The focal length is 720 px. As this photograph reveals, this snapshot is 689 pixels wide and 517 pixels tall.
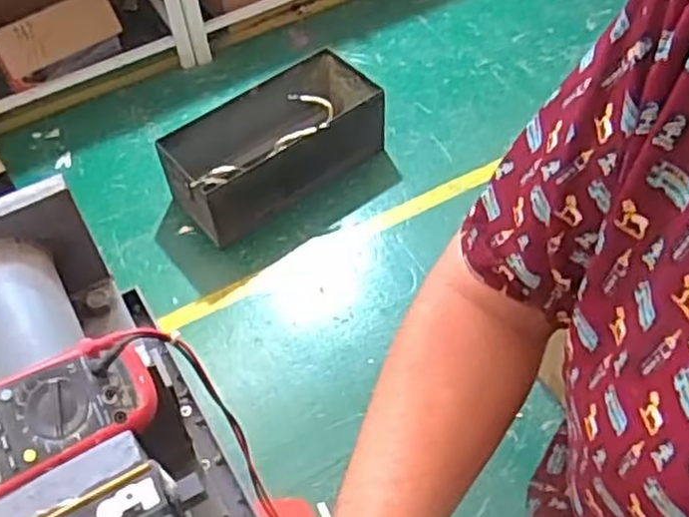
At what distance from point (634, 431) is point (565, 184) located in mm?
114

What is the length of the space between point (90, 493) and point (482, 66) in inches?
82.45

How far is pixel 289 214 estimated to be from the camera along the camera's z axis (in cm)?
194.3

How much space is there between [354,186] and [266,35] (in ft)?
2.730

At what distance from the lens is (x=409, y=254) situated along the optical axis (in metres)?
1.835

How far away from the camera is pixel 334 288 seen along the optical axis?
1.806m

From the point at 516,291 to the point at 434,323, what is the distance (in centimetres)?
4.9

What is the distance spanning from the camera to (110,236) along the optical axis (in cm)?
194.8

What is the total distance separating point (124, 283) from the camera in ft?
5.954

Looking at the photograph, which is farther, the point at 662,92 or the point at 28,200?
the point at 28,200

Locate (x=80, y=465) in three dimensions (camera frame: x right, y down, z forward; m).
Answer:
(-0.196, 0.153, 0.524)

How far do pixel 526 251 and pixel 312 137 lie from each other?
1.497m

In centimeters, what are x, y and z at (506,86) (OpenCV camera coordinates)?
(50.4, -53.8, 227.8)

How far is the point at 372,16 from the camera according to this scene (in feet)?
8.543

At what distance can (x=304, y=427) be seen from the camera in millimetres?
1565

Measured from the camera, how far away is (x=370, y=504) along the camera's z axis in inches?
15.62

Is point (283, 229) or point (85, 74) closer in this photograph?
point (283, 229)

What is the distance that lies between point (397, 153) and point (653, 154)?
1.809 meters

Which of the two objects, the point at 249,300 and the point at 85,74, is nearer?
the point at 249,300

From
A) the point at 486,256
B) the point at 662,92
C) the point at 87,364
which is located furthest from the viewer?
the point at 87,364

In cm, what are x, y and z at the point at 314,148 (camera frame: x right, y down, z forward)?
(-7.8, -28.4, 185.8)

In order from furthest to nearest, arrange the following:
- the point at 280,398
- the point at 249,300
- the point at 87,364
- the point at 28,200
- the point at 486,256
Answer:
the point at 249,300
the point at 280,398
the point at 28,200
the point at 87,364
the point at 486,256

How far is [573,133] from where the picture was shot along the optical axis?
327 mm
